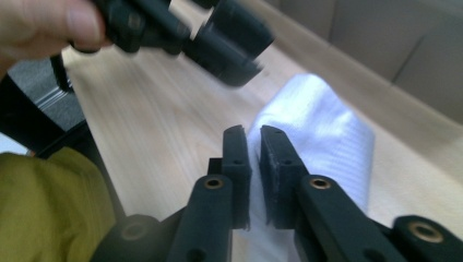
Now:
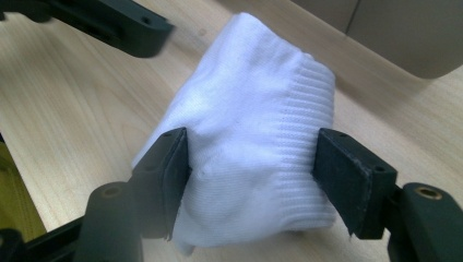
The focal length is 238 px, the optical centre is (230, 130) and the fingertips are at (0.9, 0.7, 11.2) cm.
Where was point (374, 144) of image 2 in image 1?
[417, 179]
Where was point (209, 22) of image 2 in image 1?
[272, 65]
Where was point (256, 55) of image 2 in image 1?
[320, 105]
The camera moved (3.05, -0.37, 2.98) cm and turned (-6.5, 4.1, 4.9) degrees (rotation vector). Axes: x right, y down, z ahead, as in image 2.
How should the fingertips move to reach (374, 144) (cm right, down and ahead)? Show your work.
In image 1: (417, 179)
Lens distortion: small, but the parallax is too slight for a reliable depth
Depth: about 12.5 cm
Right of the camera = (x - centre x) * depth / focal length = (374 - 230) * 12.5 / 238 = 7.6 cm
Down from the camera = (y - centre y) * depth / focal length = (144 - 130) * 12.5 / 238 = 0.7 cm
Offset = (right, down, depth) - fingertips = (7.6, 0.7, 12.5) - (0.9, 0.7, 11.2) = (6.7, 0.0, 1.3) cm
Between the fingers? no
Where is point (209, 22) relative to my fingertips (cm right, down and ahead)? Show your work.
In image 1: (272, 65)
Lens distortion: small
Without the rotation = (272, 65) rotated by (6.5, -4.1, -4.9) degrees = (249, 33)
Shift in x = 249 - 209 = 40 px
Pixels from centre = 249 - 230 = 19 px
Depth = (focal length * move right - pixels from centre * move ahead) / shift = (238 * 3.05 - 19 * 2.98) / 40 = (725.9 - 56.62) / 40 = 669.28 / 40 = 16.7 cm
Right of the camera = (x - centre x) * depth / focal length = (209 - 230) * 16.7 / 238 = -1.5 cm
Down from the camera = (y - centre y) * depth / focal length = (22 - 130) * 16.7 / 238 = -7.6 cm
Offset = (right, down, depth) - fingertips = (-1.5, -7.6, 16.7) - (0.9, 0.7, 11.2) = (-2.4, -8.3, 5.5) cm
Between the fingers? no
